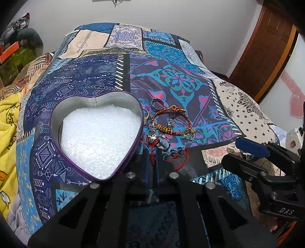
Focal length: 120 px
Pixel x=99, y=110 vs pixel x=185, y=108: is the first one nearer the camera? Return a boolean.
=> true
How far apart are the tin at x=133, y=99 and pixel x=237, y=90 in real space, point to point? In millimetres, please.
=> 295mm
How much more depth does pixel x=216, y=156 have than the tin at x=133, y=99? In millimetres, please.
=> 24mm
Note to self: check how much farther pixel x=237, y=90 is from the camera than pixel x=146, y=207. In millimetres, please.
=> 167mm
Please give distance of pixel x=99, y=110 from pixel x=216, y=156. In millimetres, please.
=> 167mm
